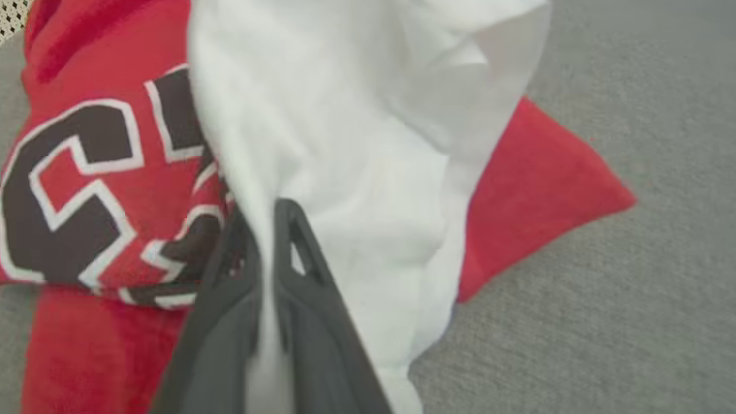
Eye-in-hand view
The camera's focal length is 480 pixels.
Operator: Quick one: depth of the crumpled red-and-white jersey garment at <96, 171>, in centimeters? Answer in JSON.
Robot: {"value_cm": 12}
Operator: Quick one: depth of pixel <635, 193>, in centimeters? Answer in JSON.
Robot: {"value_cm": 20}
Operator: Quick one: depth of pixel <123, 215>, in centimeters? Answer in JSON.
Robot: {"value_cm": 12}
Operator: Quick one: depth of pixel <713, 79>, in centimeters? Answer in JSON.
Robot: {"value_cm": 27}
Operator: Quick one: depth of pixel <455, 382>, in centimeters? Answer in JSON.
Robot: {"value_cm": 15}
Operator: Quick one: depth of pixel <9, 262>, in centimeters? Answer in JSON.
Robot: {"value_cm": 11}
